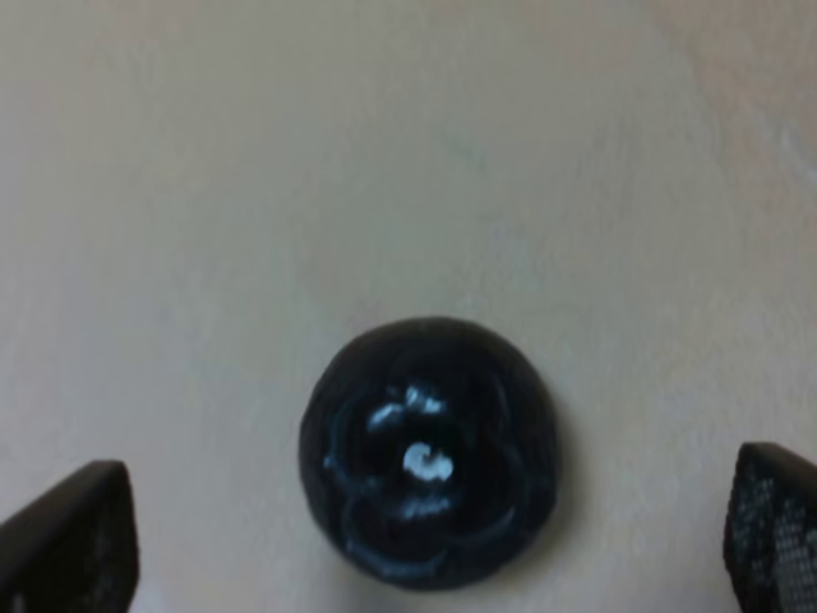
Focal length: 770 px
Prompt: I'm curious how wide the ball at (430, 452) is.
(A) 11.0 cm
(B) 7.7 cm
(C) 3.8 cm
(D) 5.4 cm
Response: (D)

